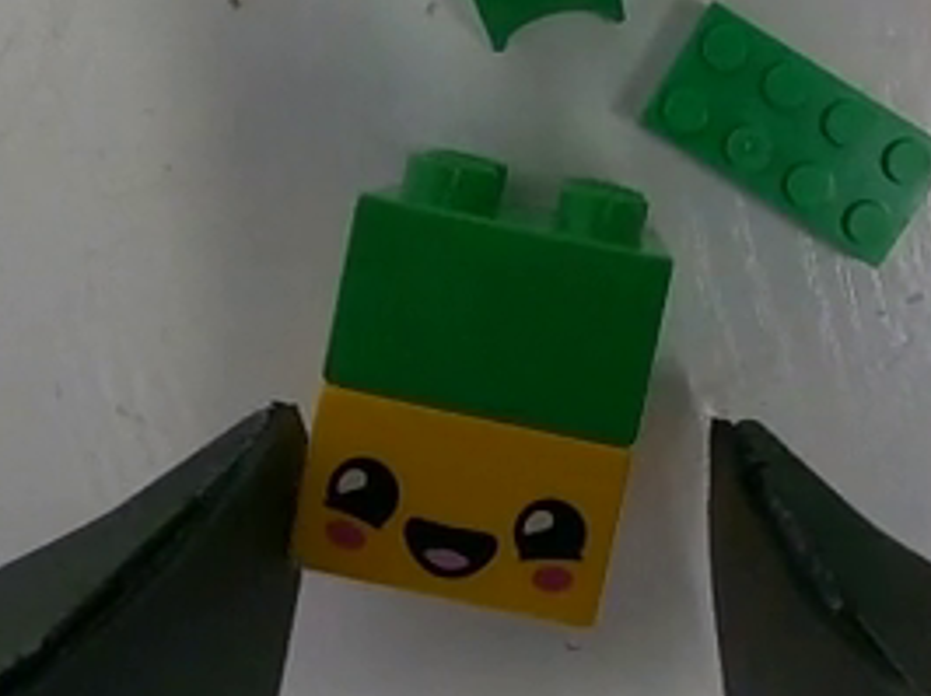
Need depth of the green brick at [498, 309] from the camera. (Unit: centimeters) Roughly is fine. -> Approx. 13 centimeters.
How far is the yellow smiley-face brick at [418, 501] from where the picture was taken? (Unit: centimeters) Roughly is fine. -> Approx. 13 centimeters.
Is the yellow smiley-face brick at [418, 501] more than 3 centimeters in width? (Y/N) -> N.
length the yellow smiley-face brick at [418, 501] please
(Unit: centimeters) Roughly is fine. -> Approx. 3 centimeters.
